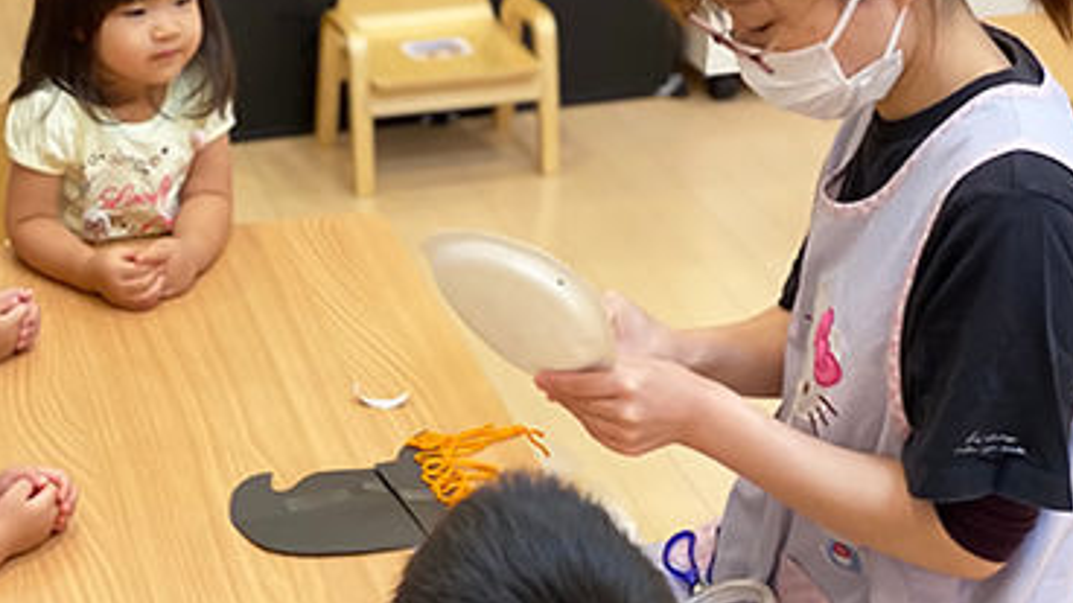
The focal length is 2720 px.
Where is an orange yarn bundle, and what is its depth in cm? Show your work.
Position in the image: (459, 458)
Edges: (421, 473), (540, 432)
Apparent span = sqrt((540 - 421)**2 + (473 - 432)**2) = 126 px
True span ~ 11.3 cm
Distance = focal length * true span / apparent span = 2720 * 11.3 / 126 = 243.9 cm
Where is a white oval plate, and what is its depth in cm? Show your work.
Position in the image: (520, 301)
Edges: (427, 240), (613, 359)
Apparent span = sqrt((613 - 427)**2 + (359 - 240)**2) = 221 px
True span ~ 18.4 cm
Distance = focal length * true span / apparent span = 2720 * 18.4 / 221 = 226.5 cm
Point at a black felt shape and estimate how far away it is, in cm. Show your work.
Position in the image: (339, 511)
Edges: (231, 519), (441, 505)
Apparent span = sqrt((441 - 231)**2 + (519 - 505)**2) = 210 px
True span ~ 18.5 cm
Distance = focal length * true span / apparent span = 2720 * 18.5 / 210 = 239.6 cm
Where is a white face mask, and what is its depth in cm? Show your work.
Position in the image: (826, 74)
Edges: (753, 88), (902, 50)
Apparent span = sqrt((902 - 753)**2 + (88 - 50)**2) = 154 px
True span ~ 12.8 cm
Distance = focal length * true span / apparent span = 2720 * 12.8 / 154 = 226.1 cm
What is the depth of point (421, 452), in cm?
246.3
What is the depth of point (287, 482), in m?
2.44
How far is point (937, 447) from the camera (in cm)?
215.1
